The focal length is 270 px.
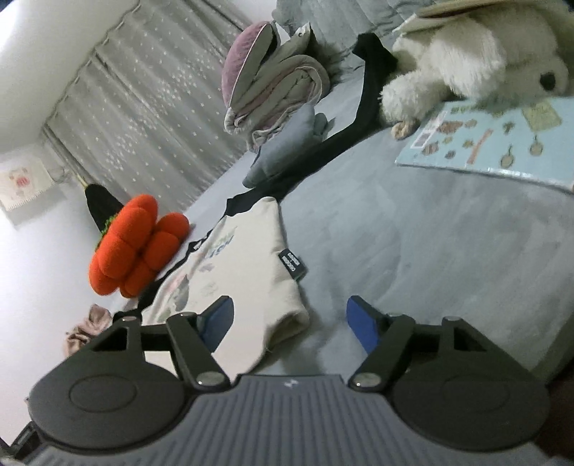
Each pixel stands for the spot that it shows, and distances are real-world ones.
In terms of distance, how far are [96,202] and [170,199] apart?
0.82 m

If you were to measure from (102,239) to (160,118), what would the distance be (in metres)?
1.95

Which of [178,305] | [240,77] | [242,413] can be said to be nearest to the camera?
[242,413]

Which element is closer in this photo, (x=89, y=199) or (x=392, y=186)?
(x=392, y=186)

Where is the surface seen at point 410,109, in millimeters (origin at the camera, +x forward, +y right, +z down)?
(205, 109, -116)

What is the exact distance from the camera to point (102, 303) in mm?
1815

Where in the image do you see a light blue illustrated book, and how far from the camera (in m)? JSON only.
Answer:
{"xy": [494, 139], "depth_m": 0.130}

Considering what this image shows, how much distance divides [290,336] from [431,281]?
0.09 m

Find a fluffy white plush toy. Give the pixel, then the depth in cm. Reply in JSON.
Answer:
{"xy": [466, 61], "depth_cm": 13.0}

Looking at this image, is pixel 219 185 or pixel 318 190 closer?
pixel 318 190

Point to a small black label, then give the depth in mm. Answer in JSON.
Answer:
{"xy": [292, 265], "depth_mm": 212}

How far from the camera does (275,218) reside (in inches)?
12.63

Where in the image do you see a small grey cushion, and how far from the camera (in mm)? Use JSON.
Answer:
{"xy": [287, 143], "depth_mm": 476}

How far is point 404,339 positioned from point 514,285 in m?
0.06

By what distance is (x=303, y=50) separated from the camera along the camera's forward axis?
93.0 centimetres

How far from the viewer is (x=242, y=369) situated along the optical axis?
0.15m

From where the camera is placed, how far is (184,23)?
5.619 feet

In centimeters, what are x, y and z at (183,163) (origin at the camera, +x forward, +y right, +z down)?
(231.8, -101.7, -70.6)

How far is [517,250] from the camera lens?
0.09 m

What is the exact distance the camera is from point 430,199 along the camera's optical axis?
0.509 ft

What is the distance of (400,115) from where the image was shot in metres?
0.22
